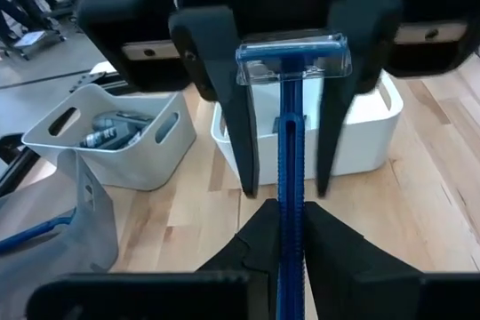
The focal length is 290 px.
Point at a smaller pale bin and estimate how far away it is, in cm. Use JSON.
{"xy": [135, 167], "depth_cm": 34.0}
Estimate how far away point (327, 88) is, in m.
0.115
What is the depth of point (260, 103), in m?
0.405
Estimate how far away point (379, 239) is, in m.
0.272
